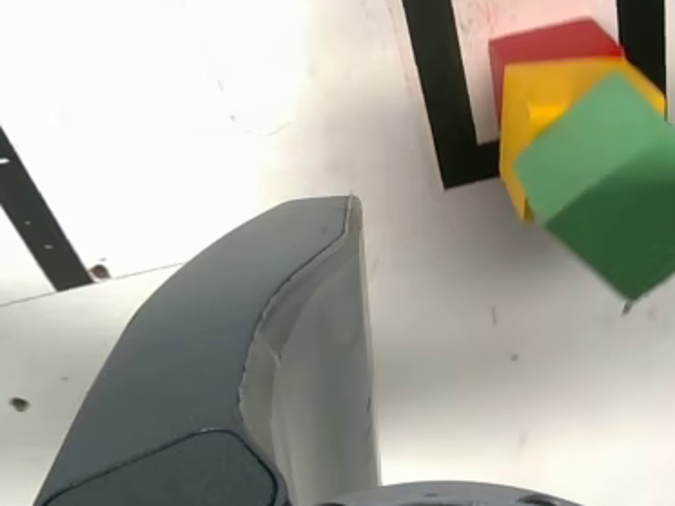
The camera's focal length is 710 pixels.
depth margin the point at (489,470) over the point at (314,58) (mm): 135
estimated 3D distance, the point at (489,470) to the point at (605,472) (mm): 71
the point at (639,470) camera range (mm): 416
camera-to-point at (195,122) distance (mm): 294
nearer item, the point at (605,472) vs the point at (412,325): point at (412,325)
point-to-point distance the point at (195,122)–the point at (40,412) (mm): 195
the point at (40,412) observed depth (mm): 383
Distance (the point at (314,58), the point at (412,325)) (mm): 142
